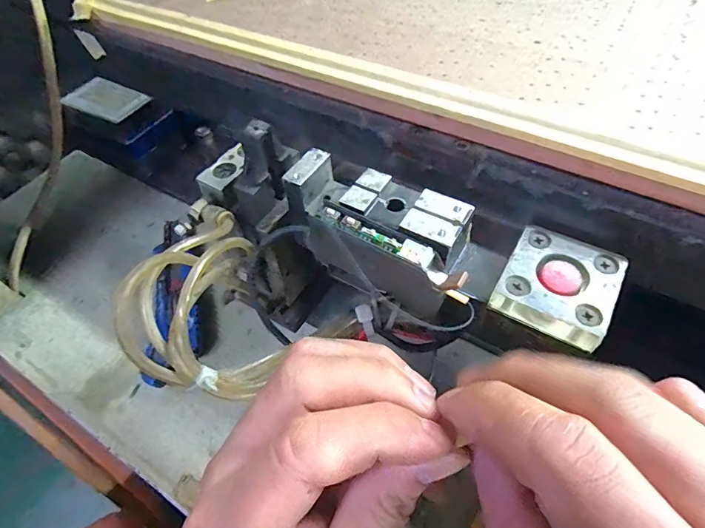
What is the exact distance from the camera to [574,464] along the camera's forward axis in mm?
95

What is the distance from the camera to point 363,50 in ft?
0.698

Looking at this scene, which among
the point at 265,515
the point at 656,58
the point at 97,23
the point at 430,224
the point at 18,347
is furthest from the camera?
the point at 18,347

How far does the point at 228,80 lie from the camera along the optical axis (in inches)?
9.26

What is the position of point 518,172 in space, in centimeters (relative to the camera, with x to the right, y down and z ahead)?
(7.0, -3.9, 17.7)

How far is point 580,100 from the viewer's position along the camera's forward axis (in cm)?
17.8

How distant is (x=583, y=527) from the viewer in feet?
0.299

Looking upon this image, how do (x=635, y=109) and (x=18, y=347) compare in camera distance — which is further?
(x=18, y=347)

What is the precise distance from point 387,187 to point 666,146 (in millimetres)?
106

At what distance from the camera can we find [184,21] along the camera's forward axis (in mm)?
242

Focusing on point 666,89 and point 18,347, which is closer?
point 666,89

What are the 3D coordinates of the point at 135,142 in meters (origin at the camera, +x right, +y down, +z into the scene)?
(-0.261, -0.146, 0.502)

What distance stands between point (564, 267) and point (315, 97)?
14.1 cm

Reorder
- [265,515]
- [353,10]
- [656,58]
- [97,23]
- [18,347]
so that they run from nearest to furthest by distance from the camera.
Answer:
[265,515] < [656,58] < [353,10] < [97,23] < [18,347]

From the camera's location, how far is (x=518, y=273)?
0.536 feet

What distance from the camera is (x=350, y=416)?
0.419 ft

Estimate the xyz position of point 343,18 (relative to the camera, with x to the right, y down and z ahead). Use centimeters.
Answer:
(-0.5, -13.8, 23.6)

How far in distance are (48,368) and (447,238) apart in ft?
1.042

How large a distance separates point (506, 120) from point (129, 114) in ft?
1.518

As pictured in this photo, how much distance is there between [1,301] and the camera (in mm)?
343

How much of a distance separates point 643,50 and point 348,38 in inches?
5.68

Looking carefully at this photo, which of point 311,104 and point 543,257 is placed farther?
point 311,104
